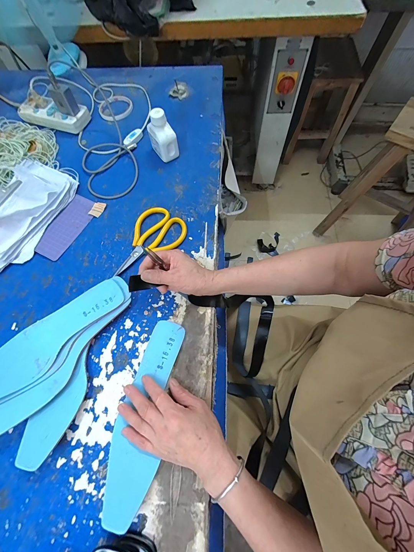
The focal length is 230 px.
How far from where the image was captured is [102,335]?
40.0cm

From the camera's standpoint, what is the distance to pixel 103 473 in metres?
0.326

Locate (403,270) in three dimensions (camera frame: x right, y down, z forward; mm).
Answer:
(217, -6, 258)

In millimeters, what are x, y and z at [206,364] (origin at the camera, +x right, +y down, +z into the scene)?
(-1, 142, 376)

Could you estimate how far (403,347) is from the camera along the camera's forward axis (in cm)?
20.4

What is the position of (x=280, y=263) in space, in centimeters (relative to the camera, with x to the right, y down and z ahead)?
(11.7, -1.9, 37.5)

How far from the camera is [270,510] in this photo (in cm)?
27.9

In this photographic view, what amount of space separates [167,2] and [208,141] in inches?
18.58

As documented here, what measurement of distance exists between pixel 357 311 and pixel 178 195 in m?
0.397

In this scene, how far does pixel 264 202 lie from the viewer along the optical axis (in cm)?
131.0

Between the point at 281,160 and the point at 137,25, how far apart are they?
957 mm

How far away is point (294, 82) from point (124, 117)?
2.042ft

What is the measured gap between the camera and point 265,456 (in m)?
0.412

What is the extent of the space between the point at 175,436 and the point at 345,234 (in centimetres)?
131.7

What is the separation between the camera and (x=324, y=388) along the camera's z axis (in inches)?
9.36

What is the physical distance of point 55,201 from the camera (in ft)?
1.559

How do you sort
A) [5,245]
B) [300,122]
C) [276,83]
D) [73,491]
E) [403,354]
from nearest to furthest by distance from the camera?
[403,354] < [73,491] < [5,245] < [276,83] < [300,122]

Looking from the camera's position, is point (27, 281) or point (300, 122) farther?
point (300, 122)

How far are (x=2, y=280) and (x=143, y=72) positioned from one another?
670 mm

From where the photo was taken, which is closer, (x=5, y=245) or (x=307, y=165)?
(x=5, y=245)

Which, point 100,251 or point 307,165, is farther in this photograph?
point 307,165

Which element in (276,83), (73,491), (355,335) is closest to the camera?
(355,335)

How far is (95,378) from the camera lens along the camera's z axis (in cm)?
37.4
